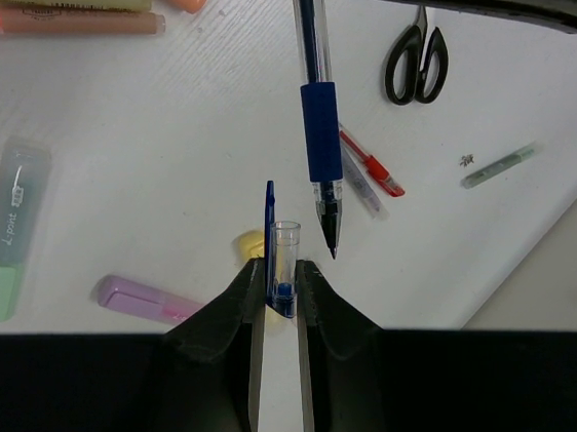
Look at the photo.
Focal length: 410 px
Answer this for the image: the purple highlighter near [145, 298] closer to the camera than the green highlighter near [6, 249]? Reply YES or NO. NO.
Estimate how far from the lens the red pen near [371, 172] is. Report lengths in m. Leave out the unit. 0.365
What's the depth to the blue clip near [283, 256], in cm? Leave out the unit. 14.4
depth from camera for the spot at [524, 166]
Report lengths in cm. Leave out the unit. 49.0
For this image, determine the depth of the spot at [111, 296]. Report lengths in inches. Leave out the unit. 11.1
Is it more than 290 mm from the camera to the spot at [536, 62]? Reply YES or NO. YES.
